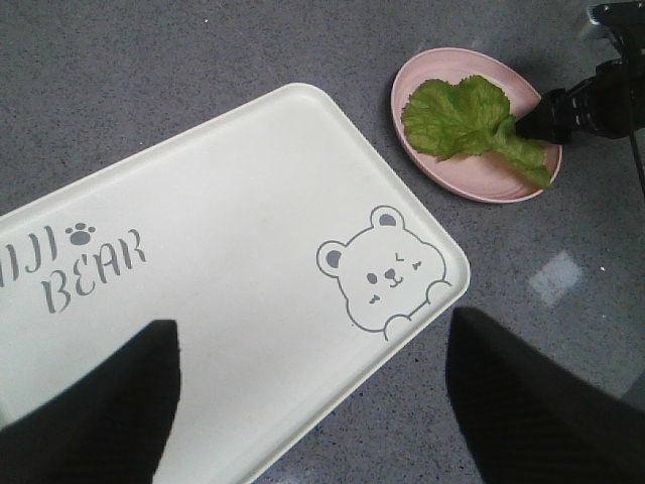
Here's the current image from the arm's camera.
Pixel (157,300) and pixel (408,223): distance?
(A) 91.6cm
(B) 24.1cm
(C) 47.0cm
B
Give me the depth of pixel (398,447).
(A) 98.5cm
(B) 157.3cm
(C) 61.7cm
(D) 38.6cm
D
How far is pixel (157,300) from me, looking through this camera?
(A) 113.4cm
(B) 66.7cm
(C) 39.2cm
C
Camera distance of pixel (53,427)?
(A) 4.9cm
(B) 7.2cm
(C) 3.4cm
B
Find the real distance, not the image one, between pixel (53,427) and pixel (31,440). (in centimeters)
0.4cm
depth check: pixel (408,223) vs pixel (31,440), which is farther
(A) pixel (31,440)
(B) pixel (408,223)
B
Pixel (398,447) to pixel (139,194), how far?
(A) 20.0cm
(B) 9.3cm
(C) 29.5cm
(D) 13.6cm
C
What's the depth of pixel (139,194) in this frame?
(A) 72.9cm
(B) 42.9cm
B
